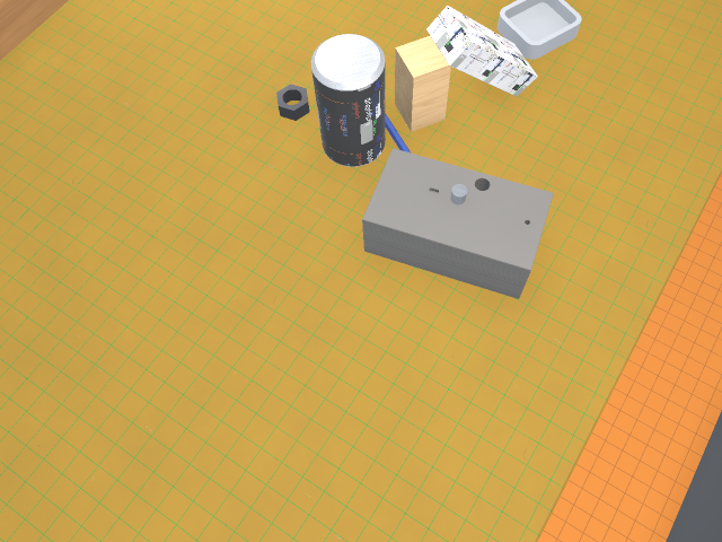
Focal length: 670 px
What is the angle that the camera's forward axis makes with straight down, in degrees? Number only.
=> 27
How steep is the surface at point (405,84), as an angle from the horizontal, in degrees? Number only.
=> 90
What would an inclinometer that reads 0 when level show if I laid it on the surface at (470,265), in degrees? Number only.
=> 90
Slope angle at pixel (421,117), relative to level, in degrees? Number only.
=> 90
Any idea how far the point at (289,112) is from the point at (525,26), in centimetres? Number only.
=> 28.8
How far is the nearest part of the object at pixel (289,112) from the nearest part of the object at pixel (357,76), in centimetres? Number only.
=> 3.1
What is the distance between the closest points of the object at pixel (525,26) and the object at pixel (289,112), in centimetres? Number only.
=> 23.4
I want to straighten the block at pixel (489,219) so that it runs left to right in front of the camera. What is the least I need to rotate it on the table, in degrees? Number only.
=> 20
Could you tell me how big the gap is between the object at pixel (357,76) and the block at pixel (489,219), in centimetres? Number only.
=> 3.2
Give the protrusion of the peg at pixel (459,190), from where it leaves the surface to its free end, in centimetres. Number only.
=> 1.3
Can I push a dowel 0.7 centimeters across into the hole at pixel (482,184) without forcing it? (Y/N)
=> Y
